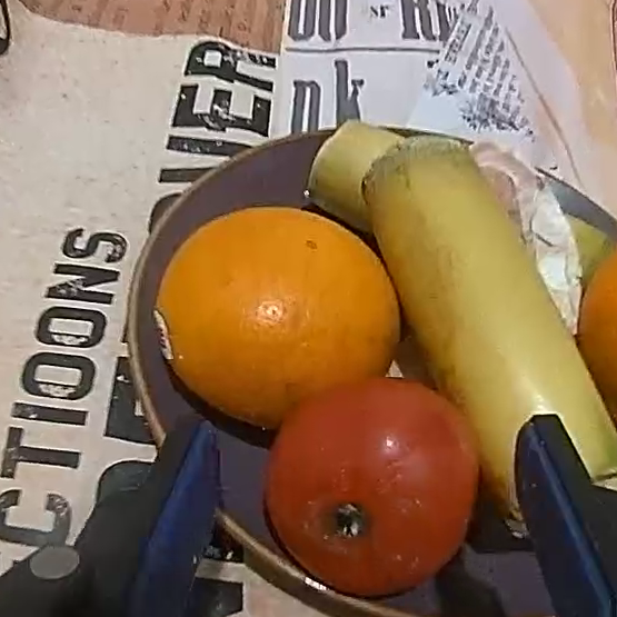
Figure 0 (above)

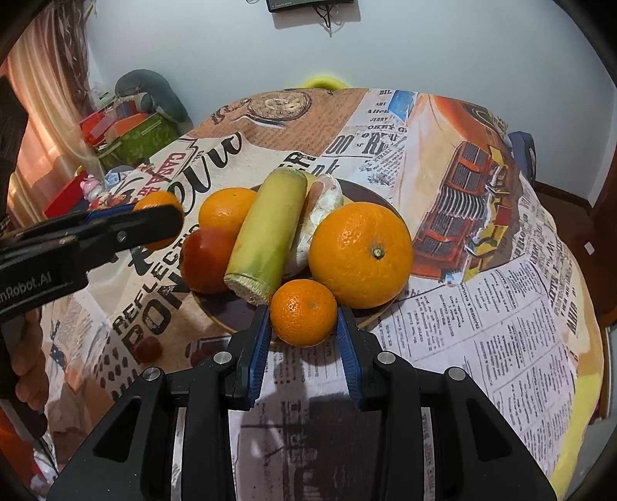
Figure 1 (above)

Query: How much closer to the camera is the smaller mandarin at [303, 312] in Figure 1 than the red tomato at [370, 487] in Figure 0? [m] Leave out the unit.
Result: 0.025
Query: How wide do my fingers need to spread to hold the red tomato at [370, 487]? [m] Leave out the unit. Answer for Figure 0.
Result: 0.047
